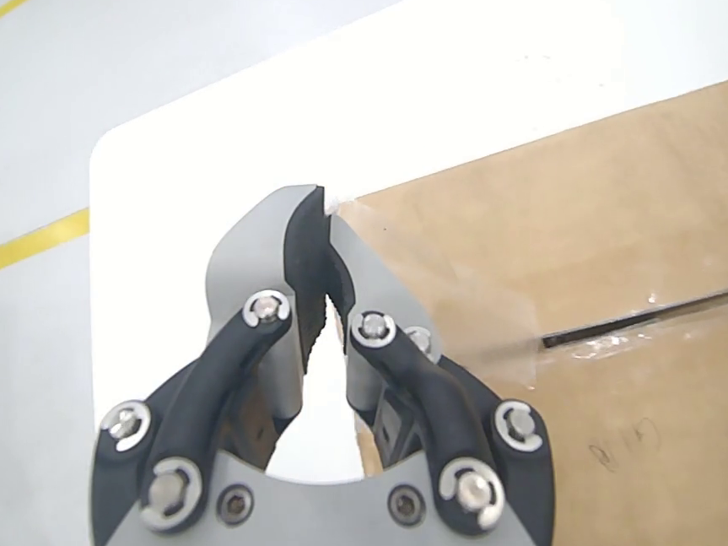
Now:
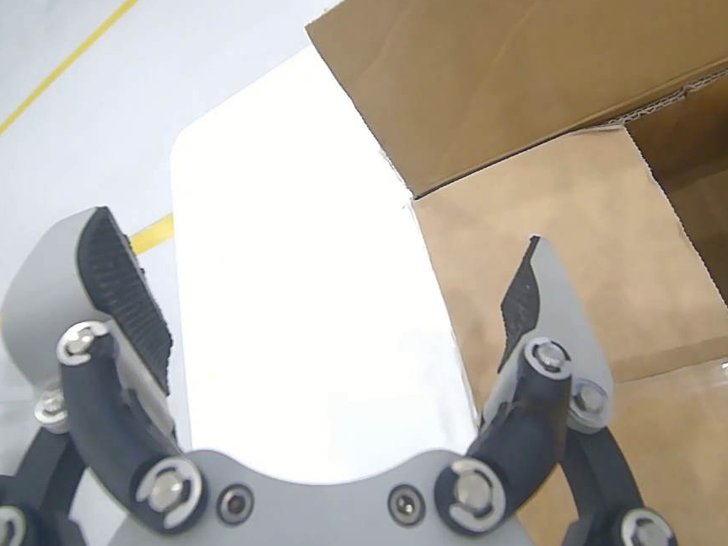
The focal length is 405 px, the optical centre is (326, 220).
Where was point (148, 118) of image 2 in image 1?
[57, 107]
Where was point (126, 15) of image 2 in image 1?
out of view
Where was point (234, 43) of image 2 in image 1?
[162, 42]
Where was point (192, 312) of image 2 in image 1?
[105, 323]
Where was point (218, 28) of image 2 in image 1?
[146, 24]
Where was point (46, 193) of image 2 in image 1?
out of view
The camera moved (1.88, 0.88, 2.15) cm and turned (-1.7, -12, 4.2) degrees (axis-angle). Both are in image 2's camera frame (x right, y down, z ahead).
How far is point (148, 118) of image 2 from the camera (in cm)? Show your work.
In image 1: (57, 107)
Lens distortion: too large to triangulate
Estimated depth ≈ 178.9 cm
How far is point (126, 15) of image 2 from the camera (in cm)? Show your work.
In image 1: out of view, so can't triangulate
Estimated depth ≈ 211.5 cm
